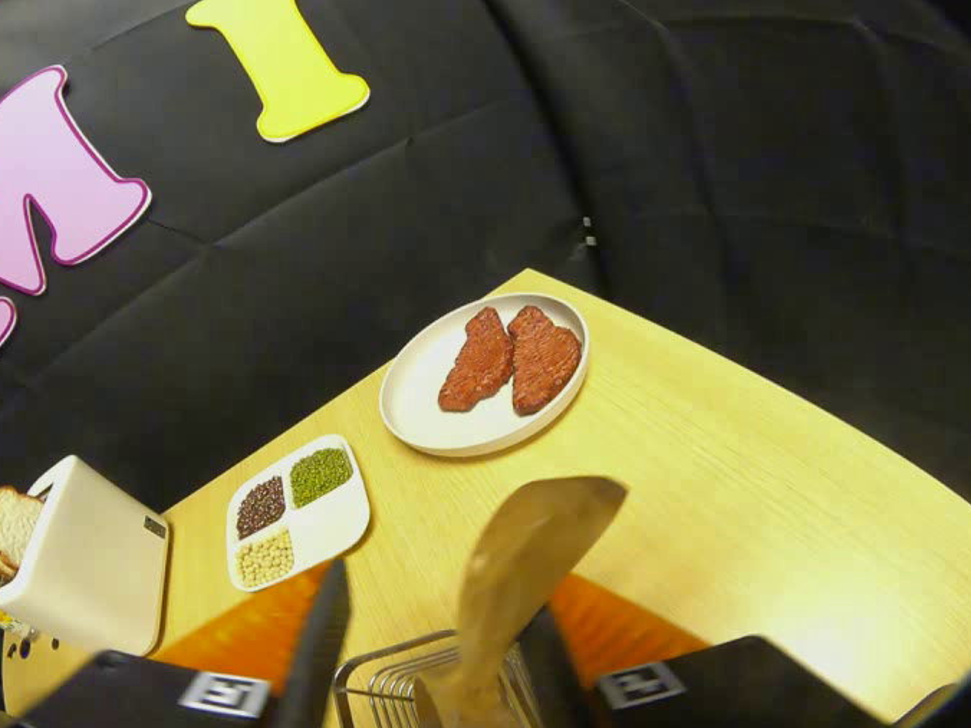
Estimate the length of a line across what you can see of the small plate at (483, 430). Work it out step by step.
True span: about 19.9 cm
Edge pixels: (384, 420), (588, 332)
Span in pixels = sqrt((588 - 384)^2 + (420 - 332)^2) = 222 px
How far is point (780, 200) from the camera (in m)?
0.483
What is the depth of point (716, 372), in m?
0.296
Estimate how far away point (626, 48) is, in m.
0.474
